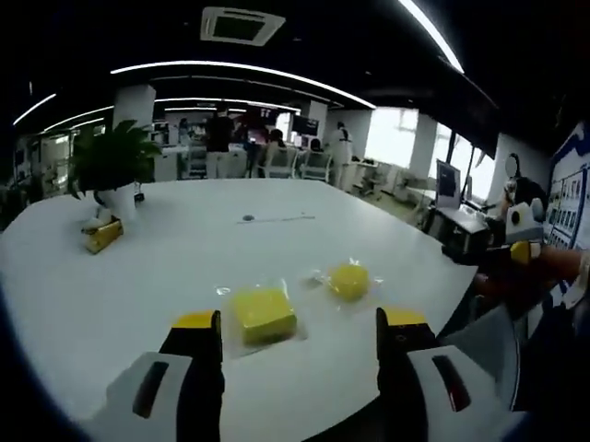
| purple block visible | no |
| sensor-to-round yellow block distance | 36.3 cm |
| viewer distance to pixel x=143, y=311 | 22.7 cm |
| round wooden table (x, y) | not in frame |
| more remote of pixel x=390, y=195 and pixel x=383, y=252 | pixel x=390, y=195 |
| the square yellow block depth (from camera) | 25.2 cm |
